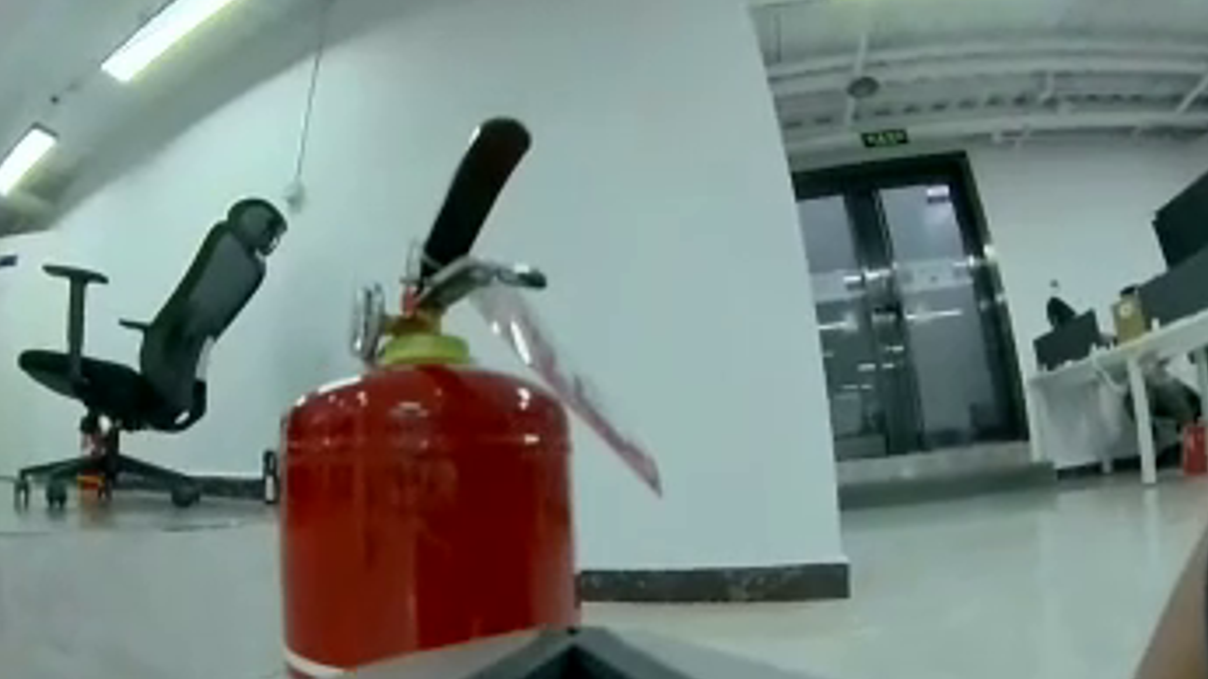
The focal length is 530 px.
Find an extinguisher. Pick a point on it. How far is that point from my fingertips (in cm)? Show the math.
Where the fingertips would meet: pixel (609, 613), depth: about 11.0 cm
Extinguisher: pixel (428, 467), depth: about 17.0 cm
Forward = object depth - fingertip depth = 17.0 - 11.0 = 6.0 cm
Right of the fingertips: about -5.6 cm
Down from the fingertips: about -2.1 cm
Straight-line distance = sqrt(forward^2 + right^2 + down^2) = sqrt(6.0^2 + (-5.6)^2 + (-2.1)^2) = 8.5 cm
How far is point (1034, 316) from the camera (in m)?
3.12
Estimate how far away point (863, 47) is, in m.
2.62
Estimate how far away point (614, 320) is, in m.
1.51
